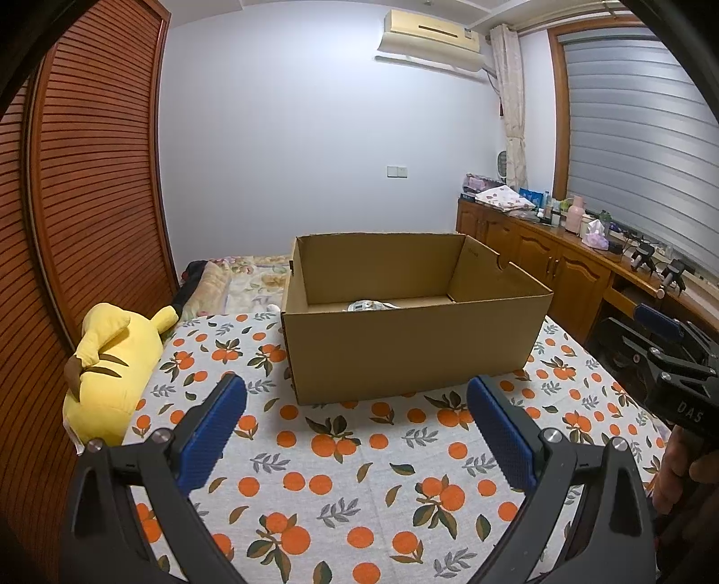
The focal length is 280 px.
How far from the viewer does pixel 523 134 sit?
160.9 centimetres

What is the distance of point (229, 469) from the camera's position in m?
0.204

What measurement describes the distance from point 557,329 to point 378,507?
0.421 meters

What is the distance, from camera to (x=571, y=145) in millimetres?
1286

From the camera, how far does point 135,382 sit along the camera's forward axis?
390 mm

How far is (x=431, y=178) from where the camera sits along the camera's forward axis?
207.7 cm

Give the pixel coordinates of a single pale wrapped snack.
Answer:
(371, 306)

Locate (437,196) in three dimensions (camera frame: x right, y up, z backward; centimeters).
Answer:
(67.8, 86.8, -216.0)

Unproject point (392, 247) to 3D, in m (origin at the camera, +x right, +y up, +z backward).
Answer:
(0.059, 0.085, -0.456)

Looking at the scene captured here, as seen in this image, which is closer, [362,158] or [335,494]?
[335,494]

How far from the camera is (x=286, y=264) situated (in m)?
1.357

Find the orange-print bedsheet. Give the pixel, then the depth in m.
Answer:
(342, 485), 0.202 m

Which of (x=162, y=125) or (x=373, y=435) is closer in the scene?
(x=373, y=435)

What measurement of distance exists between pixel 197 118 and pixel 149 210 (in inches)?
46.83

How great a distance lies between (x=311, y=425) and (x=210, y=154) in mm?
2104

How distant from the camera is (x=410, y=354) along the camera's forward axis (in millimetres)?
267

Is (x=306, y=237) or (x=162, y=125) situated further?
(x=162, y=125)

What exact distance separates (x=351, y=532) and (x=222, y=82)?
2.365m

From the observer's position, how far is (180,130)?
146.9 centimetres
